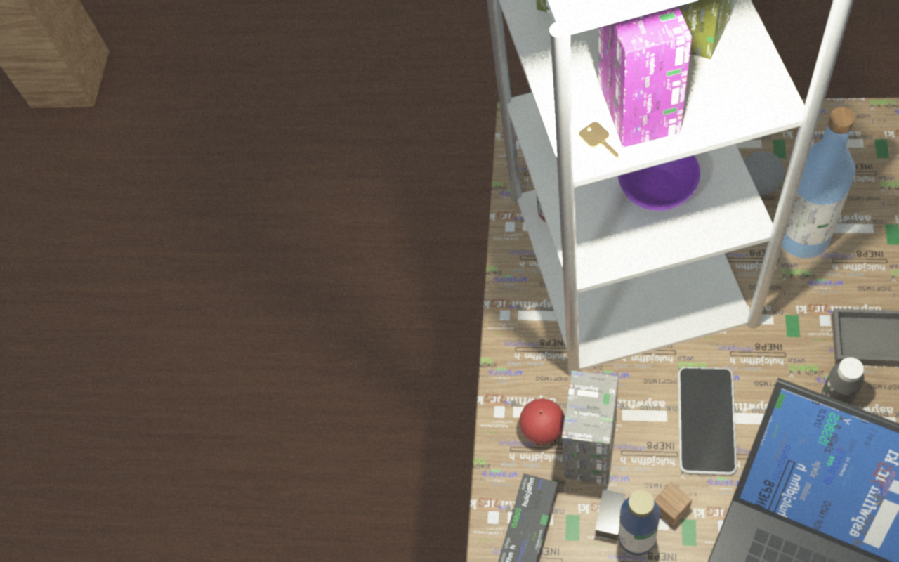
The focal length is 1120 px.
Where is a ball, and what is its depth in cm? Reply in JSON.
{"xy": [765, 171], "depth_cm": 167.3}
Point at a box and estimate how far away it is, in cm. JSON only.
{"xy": [645, 74], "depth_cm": 109.5}
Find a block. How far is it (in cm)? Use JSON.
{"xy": [673, 504], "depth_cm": 148.0}
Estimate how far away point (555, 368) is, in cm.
163.0
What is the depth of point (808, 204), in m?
1.55
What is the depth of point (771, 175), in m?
1.67
